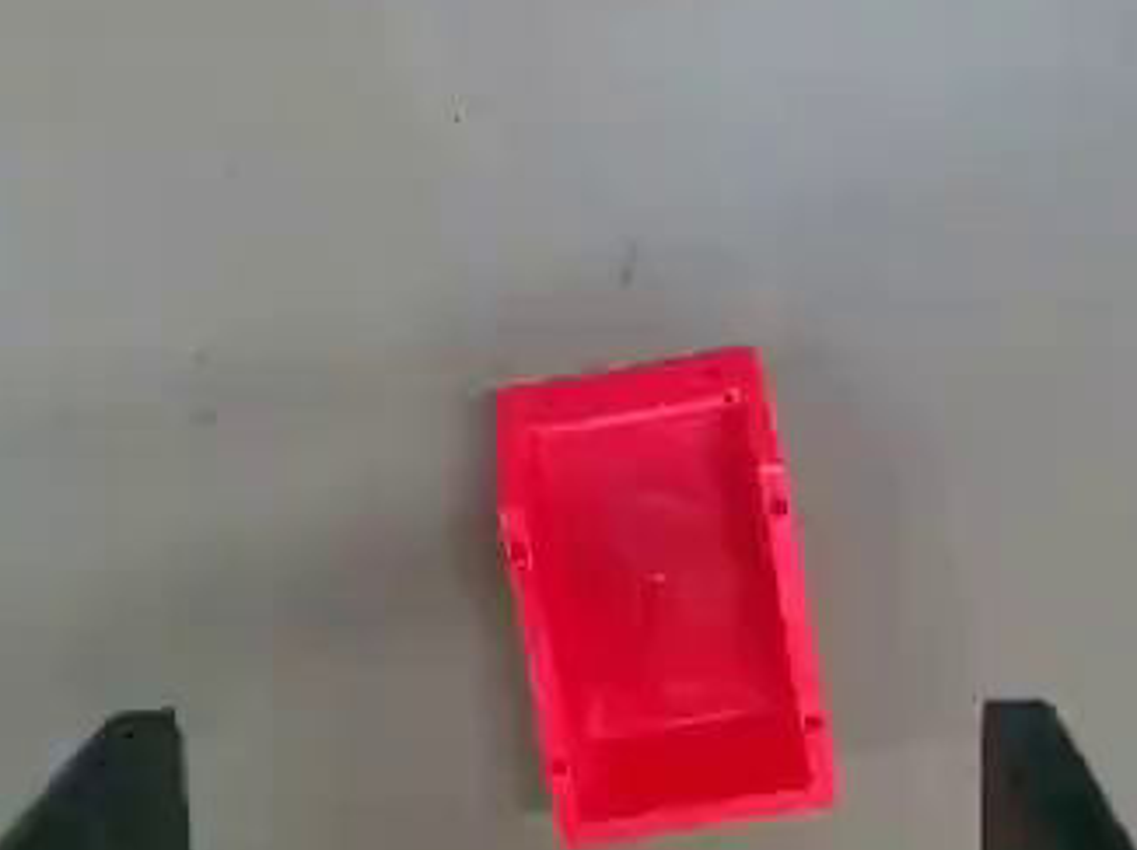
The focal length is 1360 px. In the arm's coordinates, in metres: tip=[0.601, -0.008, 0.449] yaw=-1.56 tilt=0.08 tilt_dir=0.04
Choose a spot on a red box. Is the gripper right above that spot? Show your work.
Red box: at (659, 596)
Where the gripper would land: (656, 325)
Error right in the picture: about 0.001 m
Error up in the picture: about -0.118 m
Picture right, in the arm's axes = (cos(yaw), sin(yaw)) = (cos(-1.56), sin(-1.56)) = (0.011, -1.000)
Picture up, in the arm's axes = (-sin(yaw), cos(yaw)) = (1.000, 0.011)
Move = error right * picture right + error up * picture up = 0.001 * (0.011, -1.000) + (-0.118) * (1.000, 0.011) = (-0.118, -0.002) m
New position = tip + move = (0.601, -0.008) + (-0.118, -0.002) = (0.483, -0.010) m
Distance to move = sqrt((-0.118)^2 + (-0.002)^2) = 0.118 m
Lined up (within 0.02 m)? 0.118 >= 0.02, so no
